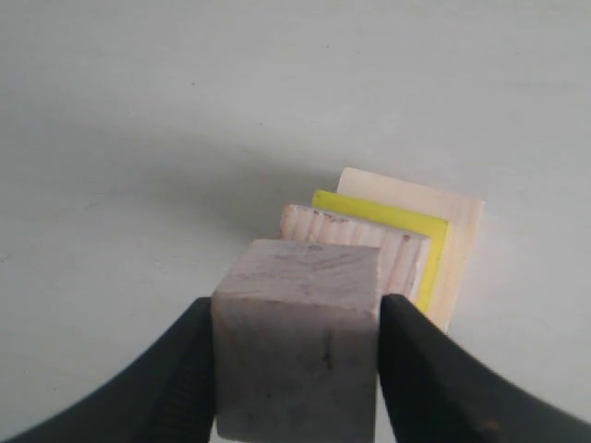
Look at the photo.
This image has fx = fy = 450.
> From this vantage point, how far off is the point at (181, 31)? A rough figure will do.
Approx. 41 centimeters
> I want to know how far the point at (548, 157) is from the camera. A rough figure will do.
Approx. 30 centimeters
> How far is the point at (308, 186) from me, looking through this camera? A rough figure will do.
Approx. 36 centimeters
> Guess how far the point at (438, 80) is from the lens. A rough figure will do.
Approx. 33 centimeters
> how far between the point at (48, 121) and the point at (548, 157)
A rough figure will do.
Approx. 44 centimeters
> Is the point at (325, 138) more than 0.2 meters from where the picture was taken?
Yes
